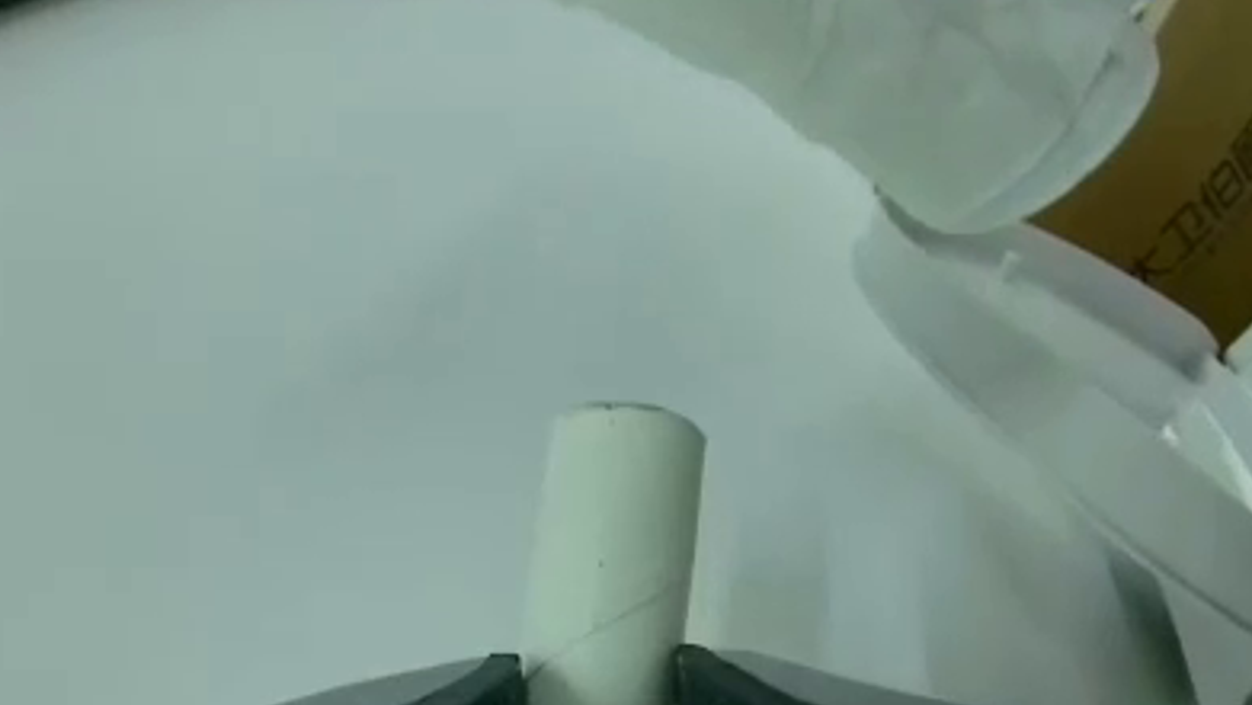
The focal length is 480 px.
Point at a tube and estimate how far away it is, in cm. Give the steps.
Position in the image: (609, 552)
Opposite edges: (527, 610), (683, 629)
Size in pixels = √((683 - 527)² + (629 - 610)²) = 157 px
Actual size ≈ 3.6 cm
Depth = focal length × actual size / size in pixels = 480 × 3.6 / 157 = 11.0 cm
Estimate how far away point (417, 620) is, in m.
0.210
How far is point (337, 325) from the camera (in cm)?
29.7
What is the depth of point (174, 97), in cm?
41.4
